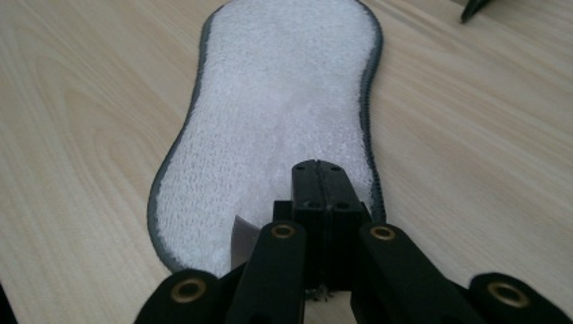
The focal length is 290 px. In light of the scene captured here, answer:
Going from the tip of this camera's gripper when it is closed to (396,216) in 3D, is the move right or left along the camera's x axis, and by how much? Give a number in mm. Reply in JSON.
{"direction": "right", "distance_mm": 38}

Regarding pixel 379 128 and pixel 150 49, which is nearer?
pixel 379 128

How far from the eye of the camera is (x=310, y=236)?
0.251ft

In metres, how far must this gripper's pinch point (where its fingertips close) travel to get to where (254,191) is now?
0.022

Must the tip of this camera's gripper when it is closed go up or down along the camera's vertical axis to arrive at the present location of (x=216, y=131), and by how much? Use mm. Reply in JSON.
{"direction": "up", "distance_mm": 21}

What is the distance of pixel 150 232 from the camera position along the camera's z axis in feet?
0.427

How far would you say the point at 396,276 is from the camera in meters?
0.055

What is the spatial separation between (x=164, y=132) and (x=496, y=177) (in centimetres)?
16.1

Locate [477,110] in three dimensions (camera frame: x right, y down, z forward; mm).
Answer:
(94, -25, 143)

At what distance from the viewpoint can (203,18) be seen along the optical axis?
0.189 m

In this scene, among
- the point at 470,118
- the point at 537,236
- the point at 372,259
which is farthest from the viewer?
the point at 470,118

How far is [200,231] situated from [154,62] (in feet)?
0.391

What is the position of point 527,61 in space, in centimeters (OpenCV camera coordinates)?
(12.6, -5.3, 15.2)

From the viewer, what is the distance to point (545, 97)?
143 millimetres

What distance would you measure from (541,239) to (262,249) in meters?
0.120

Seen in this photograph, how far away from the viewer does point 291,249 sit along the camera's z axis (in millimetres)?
64

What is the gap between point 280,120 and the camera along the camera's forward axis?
13.8cm

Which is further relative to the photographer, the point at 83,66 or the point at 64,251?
the point at 83,66

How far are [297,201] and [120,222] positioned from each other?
0.325ft

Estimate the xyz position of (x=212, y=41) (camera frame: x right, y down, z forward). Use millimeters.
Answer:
(-43, -72, 174)

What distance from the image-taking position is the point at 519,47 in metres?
0.156

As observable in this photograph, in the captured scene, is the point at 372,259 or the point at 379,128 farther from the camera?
the point at 379,128

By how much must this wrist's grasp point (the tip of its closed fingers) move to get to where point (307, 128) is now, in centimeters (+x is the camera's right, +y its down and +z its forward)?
(0.1, -2.1, 2.0)

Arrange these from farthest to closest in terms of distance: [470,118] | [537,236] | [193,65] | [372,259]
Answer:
[193,65]
[470,118]
[537,236]
[372,259]

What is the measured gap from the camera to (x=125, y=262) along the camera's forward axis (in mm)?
128

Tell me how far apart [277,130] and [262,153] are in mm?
14

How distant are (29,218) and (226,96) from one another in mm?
112
